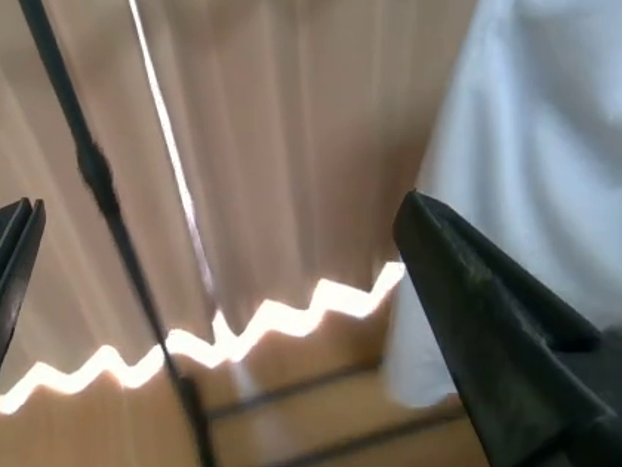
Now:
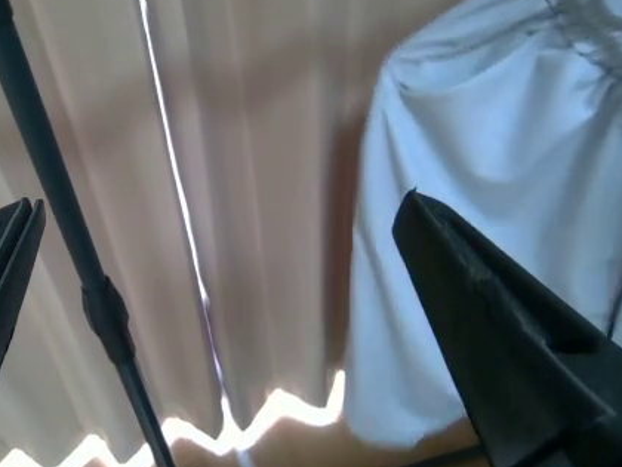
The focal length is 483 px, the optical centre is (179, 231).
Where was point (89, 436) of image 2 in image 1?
[102, 346]
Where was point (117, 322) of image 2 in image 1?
[102, 178]
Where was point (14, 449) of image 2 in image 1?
[36, 363]
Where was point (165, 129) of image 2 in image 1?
[145, 55]
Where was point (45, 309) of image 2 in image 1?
[55, 223]
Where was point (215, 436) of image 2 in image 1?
[212, 343]
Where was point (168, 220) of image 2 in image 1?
[154, 138]
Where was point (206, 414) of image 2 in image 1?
[202, 326]
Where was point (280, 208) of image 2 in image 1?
[251, 127]
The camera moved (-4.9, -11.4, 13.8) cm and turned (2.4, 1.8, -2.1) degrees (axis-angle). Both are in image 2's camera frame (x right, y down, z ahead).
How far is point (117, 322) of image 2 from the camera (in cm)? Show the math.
Match in image 1: (102, 178)
Lens distortion: small
With the camera's turn undone = (102, 178) rotated by (-2.4, -1.8, 2.1) degrees = (88, 195)
Disparity in y = 195 − 322 = -127 px
Pixels from centre = 195 − 231 = -36 px
Depth = (focal length × move down − pixels from centre × move ahead) ÷ disparity = (483 × (-11.4) − (-36) × 13.8) ÷ (-127) = (-5506.2 − (-496.8)) ÷ (-127) = -5009.4 ÷ (-127) = 39.4 cm
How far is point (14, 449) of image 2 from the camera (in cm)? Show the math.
Match in image 1: (36, 363)
Lens distortion: small
With the camera's turn undone = (36, 363) rotated by (-2.4, -1.8, 2.1) degrees = (12, 381)
Disparity in y = 381 − 449 = -68 px
Pixels from centre = 381 − 231 = 150 px
Depth = (focal length × move down − pixels from centre × move ahead) ÷ disparity = (483 × (-11.4) − 150 × 13.8) ÷ (-68) = (-5506.2 − 2070) ÷ (-68) = -7576.2 ÷ (-68) = 111.4 cm
